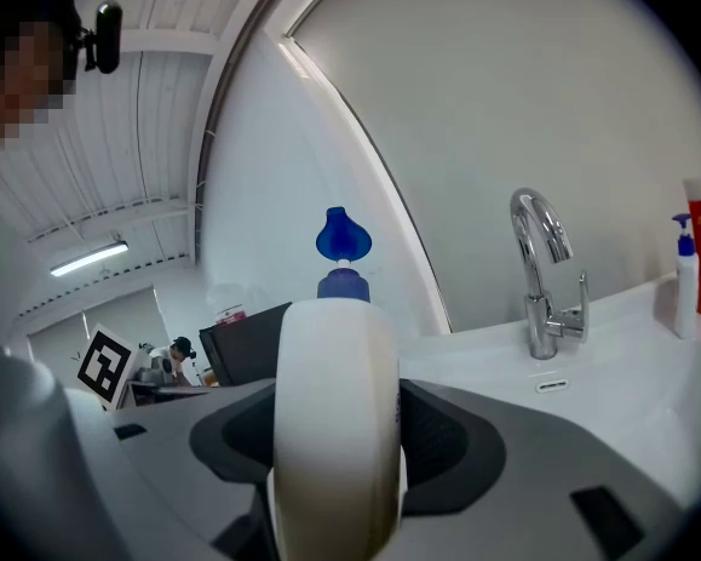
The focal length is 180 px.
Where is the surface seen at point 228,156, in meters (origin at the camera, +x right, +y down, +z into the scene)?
(-0.859, -0.881, 1.018)

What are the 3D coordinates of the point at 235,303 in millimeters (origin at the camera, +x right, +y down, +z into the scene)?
(-718, 141, 1030)

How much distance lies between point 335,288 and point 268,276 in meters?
0.923

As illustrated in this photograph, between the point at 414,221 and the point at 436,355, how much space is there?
0.376 metres

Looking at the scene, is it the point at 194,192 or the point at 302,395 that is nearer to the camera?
the point at 302,395

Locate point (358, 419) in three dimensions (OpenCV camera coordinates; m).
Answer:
(0.003, 0.053, 0.060)

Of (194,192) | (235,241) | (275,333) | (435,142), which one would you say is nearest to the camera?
(435,142)

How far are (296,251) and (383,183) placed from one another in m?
0.392

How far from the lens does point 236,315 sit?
0.991 m

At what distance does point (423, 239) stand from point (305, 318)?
1.707 ft

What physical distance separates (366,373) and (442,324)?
0.516m

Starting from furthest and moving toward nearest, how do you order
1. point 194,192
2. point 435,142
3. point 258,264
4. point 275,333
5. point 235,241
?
point 194,192
point 235,241
point 258,264
point 275,333
point 435,142

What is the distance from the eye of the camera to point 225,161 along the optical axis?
1.061 m

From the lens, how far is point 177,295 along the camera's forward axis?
8.951ft

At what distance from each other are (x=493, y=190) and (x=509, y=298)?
27.8 cm

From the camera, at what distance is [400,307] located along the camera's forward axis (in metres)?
0.440

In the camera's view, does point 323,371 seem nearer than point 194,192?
Yes

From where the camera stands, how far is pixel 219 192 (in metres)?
1.259

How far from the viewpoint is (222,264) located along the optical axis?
1.615 metres

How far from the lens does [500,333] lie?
0.305 meters

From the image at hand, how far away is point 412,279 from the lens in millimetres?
464

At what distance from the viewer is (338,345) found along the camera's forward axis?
0.223ft

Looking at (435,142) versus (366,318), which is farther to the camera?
(435,142)
